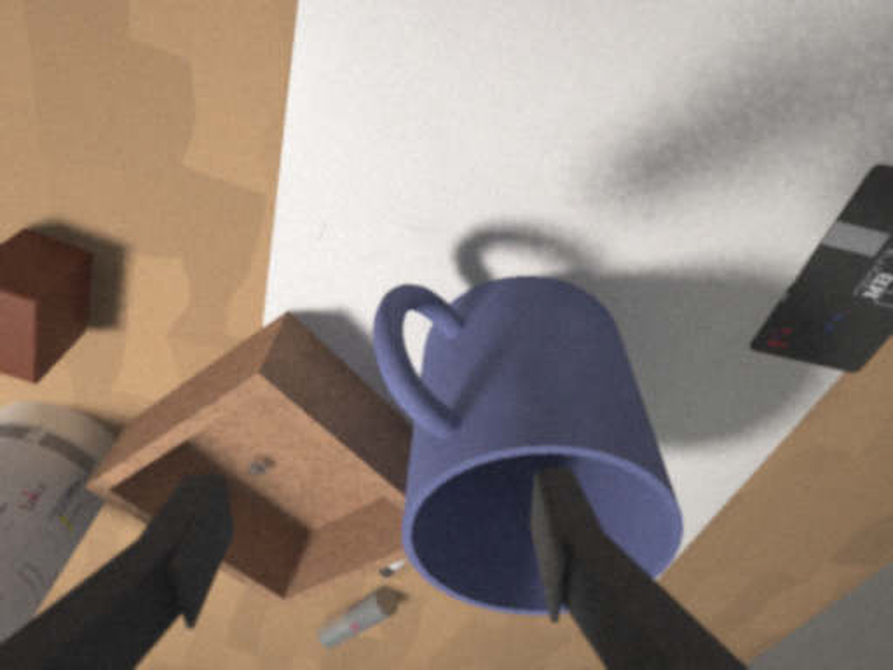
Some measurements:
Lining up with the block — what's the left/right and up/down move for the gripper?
Left by 13.3 cm, then up by 0.2 cm.
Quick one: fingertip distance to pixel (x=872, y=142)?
Roughly 20.7 cm.
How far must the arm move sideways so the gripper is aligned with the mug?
Right by 3.6 cm.
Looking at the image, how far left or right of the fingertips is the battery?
Left by 4.0 cm.
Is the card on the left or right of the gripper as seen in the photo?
Right.
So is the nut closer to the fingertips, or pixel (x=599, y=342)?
Pixel (x=599, y=342).
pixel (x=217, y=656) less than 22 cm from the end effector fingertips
No.
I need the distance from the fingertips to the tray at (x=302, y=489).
Roughly 21.6 cm.
